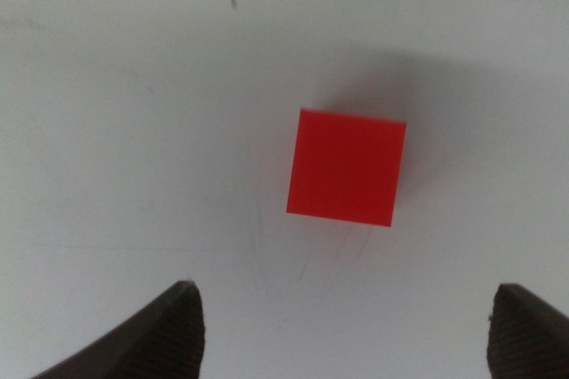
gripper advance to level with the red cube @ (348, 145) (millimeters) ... 113
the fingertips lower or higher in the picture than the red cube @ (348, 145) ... lower
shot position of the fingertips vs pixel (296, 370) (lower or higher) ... higher
